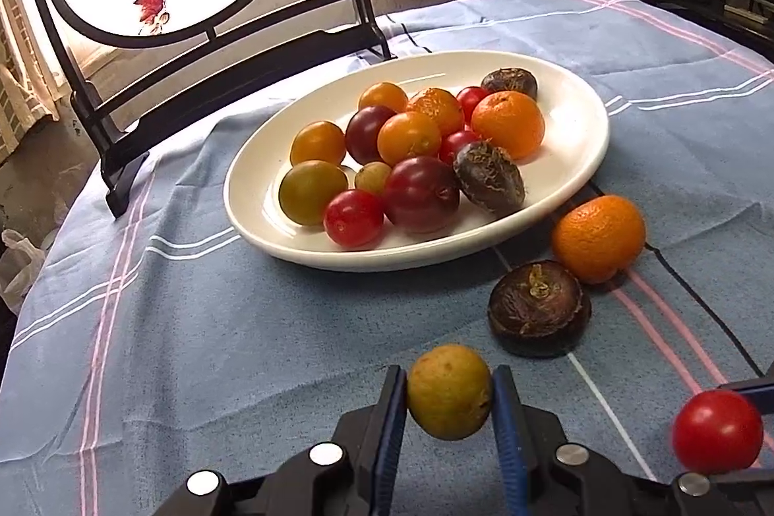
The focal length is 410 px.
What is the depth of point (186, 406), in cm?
16.5
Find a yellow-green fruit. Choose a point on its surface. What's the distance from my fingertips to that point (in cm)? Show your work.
Where the fingertips would meet: pixel (446, 384), depth: about 13.1 cm
Yellow-green fruit: pixel (447, 385), depth: about 10.6 cm
Ahead = object depth - fingertip depth = 10.6 - 13.1 = -2.5 cm
Right of the fingertips: about 0.0 cm
Down from the fingertips: about -0.6 cm
Distance = sqrt(ahead^2 + right^2 + down^2) = sqrt((-2.5)^2 + 0.0^2 + (-0.6)^2) = 2.6 cm
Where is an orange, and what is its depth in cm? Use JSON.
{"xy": [601, 236], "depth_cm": 16.2}
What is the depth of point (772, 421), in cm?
12.0
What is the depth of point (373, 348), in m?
0.178
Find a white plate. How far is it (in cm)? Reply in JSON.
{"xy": [411, 72], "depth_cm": 32.8}
